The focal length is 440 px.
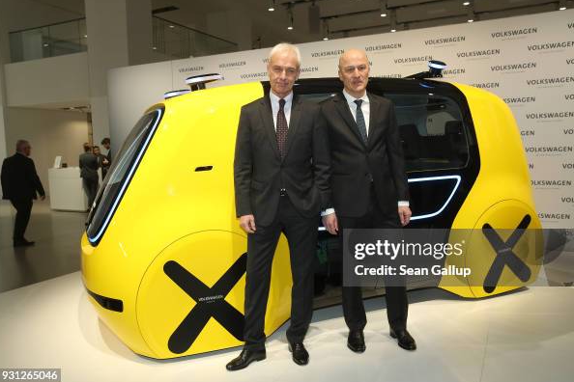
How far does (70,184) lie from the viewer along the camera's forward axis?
9.00 meters

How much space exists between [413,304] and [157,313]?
1.74m

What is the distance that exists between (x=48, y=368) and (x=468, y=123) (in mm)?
2978

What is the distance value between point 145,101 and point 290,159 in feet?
18.2

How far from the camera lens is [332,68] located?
18.7 feet

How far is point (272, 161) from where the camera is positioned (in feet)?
7.12

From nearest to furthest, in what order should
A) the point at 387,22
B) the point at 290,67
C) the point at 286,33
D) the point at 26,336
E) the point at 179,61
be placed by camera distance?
the point at 290,67 → the point at 26,336 → the point at 179,61 → the point at 387,22 → the point at 286,33

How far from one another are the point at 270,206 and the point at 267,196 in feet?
0.18

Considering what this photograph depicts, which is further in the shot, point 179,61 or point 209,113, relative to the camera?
point 179,61

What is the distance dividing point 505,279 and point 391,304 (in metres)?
1.16

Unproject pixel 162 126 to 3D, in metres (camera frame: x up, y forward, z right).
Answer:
(0.34, 2.37, -0.67)

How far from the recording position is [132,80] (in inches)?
282

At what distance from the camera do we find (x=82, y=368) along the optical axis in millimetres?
2374

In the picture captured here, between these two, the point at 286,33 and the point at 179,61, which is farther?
the point at 286,33

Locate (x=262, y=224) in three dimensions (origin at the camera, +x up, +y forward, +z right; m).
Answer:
(-0.16, 2.18, -0.12)

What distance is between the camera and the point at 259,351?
2337 mm

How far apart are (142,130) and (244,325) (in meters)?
1.20

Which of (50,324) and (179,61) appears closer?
(50,324)

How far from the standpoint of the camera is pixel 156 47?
34.3 feet

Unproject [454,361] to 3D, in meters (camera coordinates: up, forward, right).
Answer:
(-0.88, 2.27, 0.87)

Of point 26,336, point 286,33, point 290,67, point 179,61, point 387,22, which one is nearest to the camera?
point 290,67

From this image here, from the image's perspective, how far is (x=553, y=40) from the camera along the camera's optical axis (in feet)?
14.8

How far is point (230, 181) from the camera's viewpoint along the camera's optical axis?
7.86 ft
